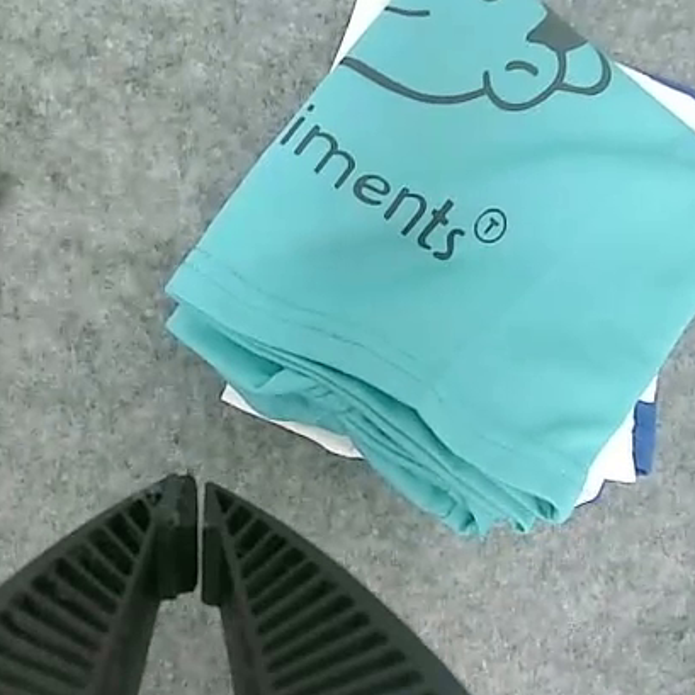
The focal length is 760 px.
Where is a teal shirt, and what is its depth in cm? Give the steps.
Pixel: (539, 308)
Endpoints: (358, 457), (606, 57)
Apparent size = √((606 - 358)² + (457 - 57)²) = 471 px
True size ≈ 16.0 cm
Distance from the camera = focal length × true size / apparent size = 760 × 16.0 / 471 = 25.8 cm
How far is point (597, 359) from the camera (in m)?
0.251
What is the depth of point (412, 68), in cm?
25.8
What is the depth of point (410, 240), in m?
0.253
